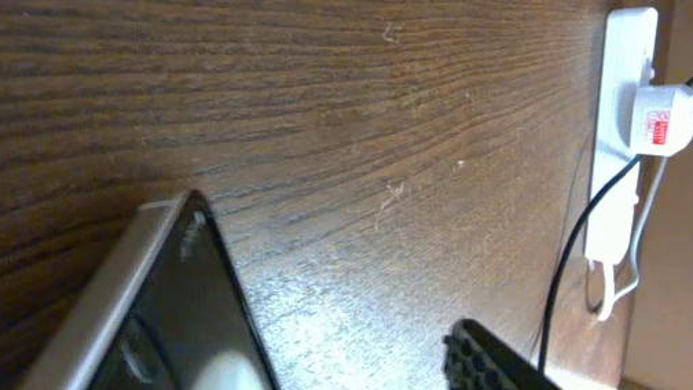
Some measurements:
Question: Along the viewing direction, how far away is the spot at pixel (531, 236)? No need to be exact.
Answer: 27 centimeters or so.

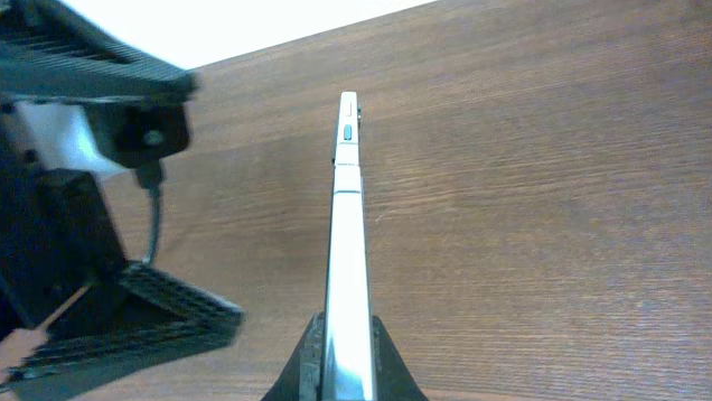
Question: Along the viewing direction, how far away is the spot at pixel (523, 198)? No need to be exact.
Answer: 29 centimeters or so.

